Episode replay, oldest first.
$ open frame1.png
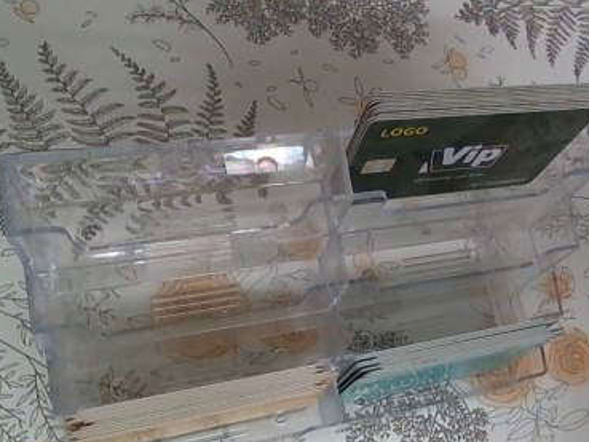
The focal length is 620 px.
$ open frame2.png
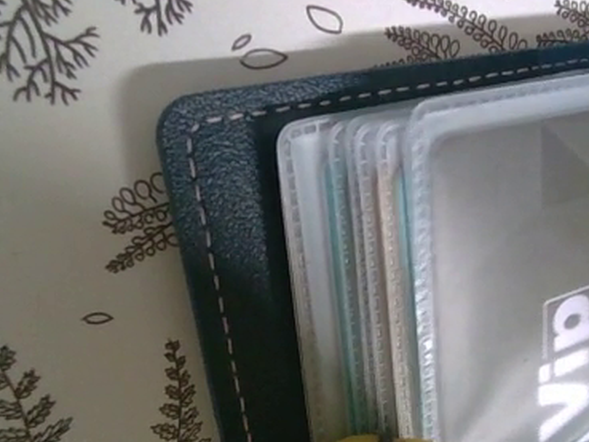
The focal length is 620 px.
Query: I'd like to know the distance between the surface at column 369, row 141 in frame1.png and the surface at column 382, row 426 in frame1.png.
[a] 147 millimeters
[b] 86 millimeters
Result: a
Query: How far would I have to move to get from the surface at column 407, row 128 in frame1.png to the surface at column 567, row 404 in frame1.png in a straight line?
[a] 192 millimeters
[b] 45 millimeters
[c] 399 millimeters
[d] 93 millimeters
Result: a
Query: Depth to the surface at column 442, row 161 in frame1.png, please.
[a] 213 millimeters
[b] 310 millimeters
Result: a
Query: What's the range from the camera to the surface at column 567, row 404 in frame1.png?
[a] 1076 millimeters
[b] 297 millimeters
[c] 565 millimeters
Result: b
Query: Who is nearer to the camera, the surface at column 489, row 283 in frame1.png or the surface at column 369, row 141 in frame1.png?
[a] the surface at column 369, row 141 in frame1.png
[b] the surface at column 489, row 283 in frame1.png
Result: a
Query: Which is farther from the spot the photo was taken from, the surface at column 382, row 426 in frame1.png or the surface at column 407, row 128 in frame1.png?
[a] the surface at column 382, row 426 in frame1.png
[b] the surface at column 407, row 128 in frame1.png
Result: a
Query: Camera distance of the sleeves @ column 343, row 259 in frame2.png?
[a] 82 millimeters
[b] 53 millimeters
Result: a
